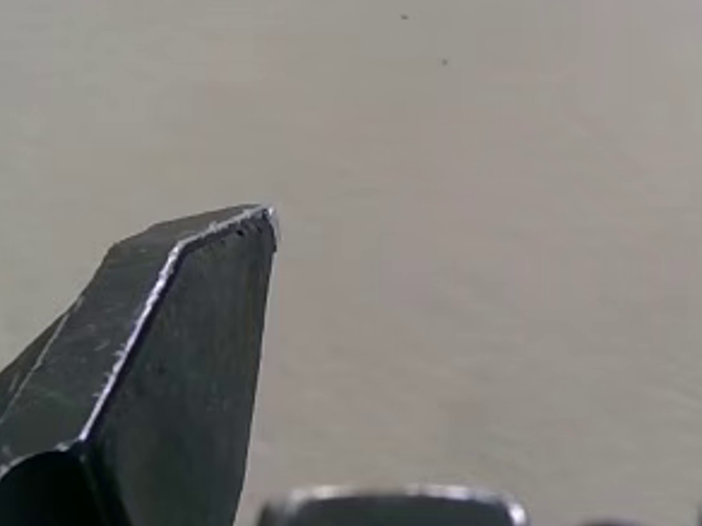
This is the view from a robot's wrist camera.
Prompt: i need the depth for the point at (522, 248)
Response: 0.158 m

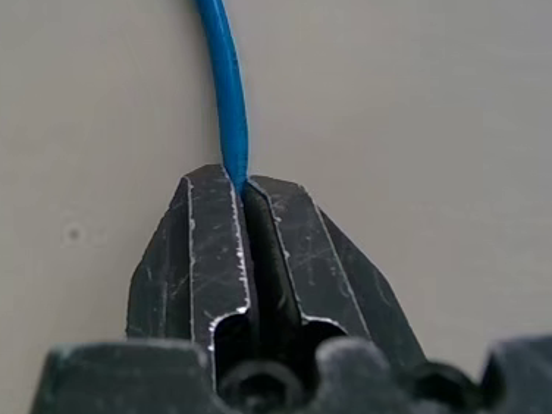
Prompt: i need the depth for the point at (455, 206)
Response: 0.109 m

